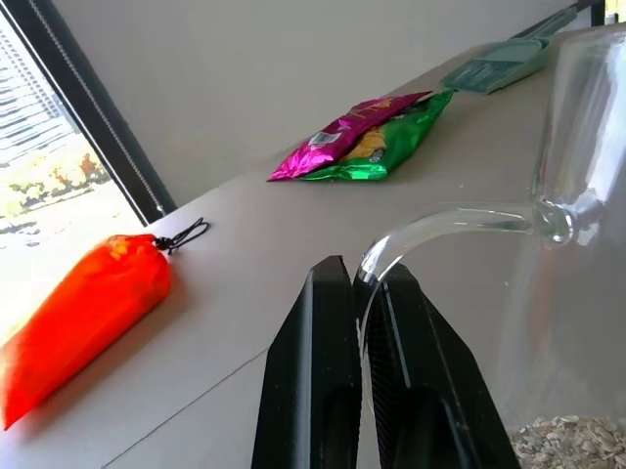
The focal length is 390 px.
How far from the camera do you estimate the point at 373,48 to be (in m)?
0.838

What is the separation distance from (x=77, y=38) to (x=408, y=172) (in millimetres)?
584

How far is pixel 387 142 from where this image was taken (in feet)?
1.450

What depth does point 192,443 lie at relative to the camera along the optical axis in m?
0.229

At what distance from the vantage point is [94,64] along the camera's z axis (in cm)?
63.9

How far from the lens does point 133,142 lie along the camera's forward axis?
2.304 feet

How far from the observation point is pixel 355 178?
1.490 feet

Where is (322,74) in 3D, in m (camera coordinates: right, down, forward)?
(0.018, -0.351, 0.815)

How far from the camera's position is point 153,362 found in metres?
0.313

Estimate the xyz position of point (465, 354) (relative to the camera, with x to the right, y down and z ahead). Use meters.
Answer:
(0.026, 0.020, 0.065)

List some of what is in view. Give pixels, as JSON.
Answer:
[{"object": "clear curved handle", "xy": [439, 220]}]

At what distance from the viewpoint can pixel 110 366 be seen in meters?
0.330

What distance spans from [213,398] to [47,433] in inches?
5.72

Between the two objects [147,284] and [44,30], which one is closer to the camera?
[147,284]

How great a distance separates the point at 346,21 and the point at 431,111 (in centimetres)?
43.4

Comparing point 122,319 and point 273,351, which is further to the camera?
point 122,319

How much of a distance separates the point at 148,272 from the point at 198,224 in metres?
0.166

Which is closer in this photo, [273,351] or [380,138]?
[273,351]
